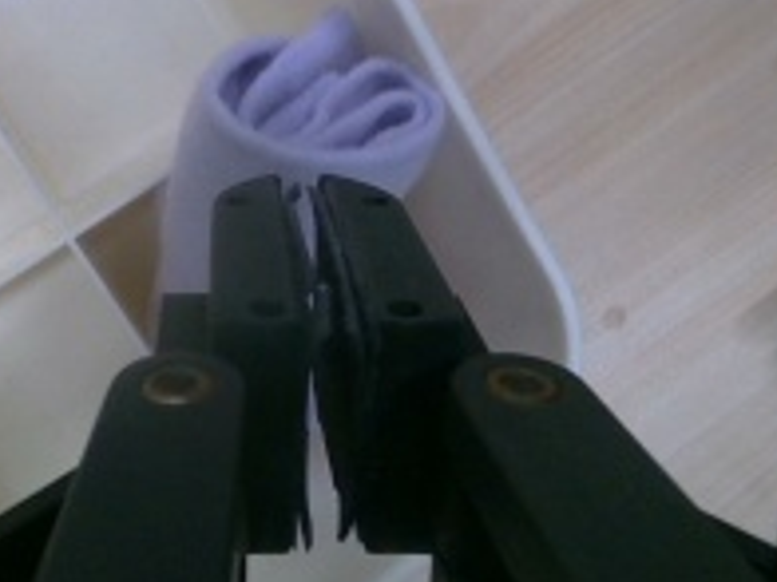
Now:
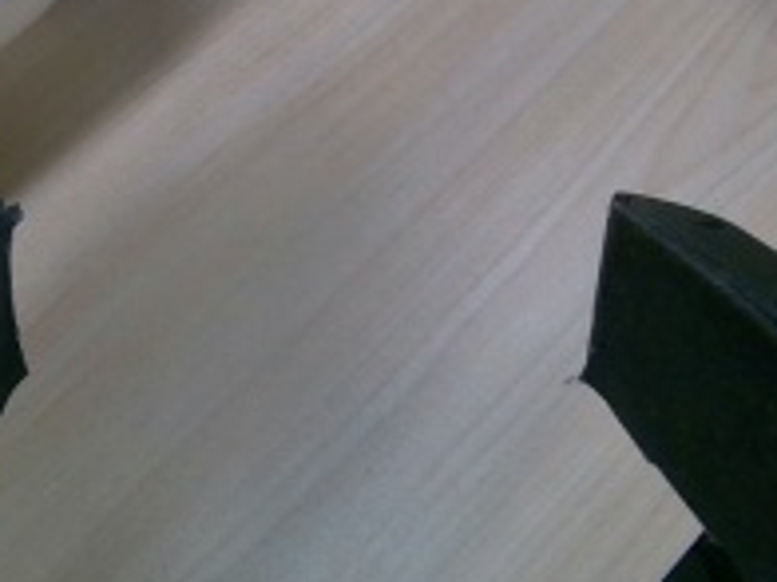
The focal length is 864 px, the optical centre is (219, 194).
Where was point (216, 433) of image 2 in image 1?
out of view
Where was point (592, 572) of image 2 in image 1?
out of view
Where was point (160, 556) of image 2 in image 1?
out of view
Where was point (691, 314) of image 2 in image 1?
on the gripper
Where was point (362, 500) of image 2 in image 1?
out of view
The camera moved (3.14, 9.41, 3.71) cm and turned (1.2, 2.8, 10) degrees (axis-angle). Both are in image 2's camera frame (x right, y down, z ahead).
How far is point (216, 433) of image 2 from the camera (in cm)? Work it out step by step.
Same point in image 1: out of view, so can't triangulate
Depth ≈ 17.4 cm
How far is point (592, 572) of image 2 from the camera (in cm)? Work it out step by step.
Same point in image 1: out of view, so can't triangulate
Depth ≈ 20.0 cm
